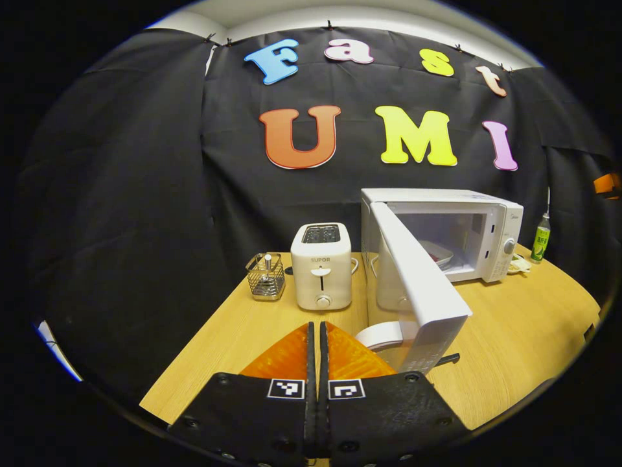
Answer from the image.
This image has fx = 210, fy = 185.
Input: Depth reading at the point at (414, 300)?
1) 3 centimeters 2) 21 centimeters 3) 10 centimeters 4) 5 centimeters
Output: 3
Input: Say which is more distant from the camera: the point at (184, 329) or the point at (295, 312).
1) the point at (184, 329) 2) the point at (295, 312)
Output: 1
Input: Let me know the depth of the point at (402, 257).
1) 9 centimeters 2) 15 centimeters 3) 27 centimeters
Output: 2
Input: From this vantage point, how far off is the point at (446, 171)?
1) 329 centimeters 2) 33 centimeters 3) 71 centimeters 4) 153 centimeters
Output: 3
Input: Distance from the point at (237, 297) to the point at (402, 257)?
1) 94 centimeters 2) 47 centimeters 3) 24 centimeters
Output: 2
Input: Camera-to-point at (451, 104) range?
1) 61 centimeters 2) 116 centimeters 3) 219 centimeters 4) 412 centimeters
Output: 1
